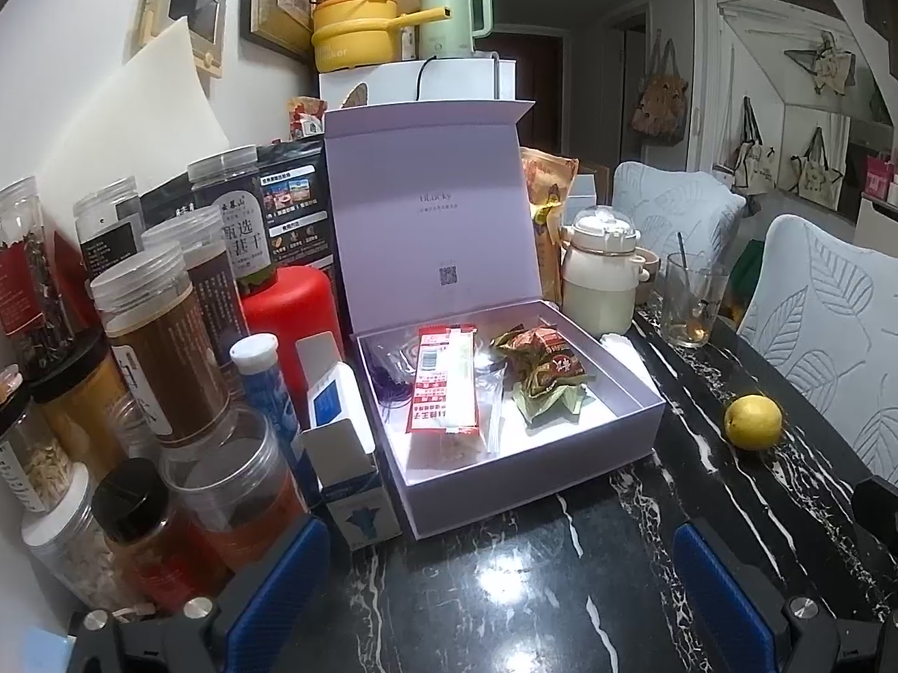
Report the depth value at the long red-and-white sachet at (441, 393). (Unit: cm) 35.4
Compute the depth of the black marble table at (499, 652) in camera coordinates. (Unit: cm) 22.4
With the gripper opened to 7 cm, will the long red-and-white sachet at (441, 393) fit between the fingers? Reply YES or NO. YES
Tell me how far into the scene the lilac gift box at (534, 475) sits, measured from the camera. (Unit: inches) 12.0
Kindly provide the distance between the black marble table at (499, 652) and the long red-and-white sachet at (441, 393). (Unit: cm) 21.2
